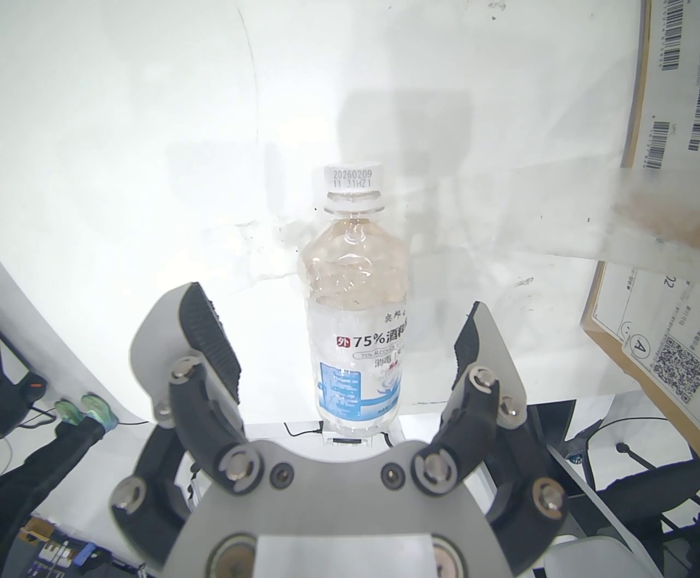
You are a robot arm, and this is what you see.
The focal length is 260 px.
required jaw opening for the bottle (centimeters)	5.5
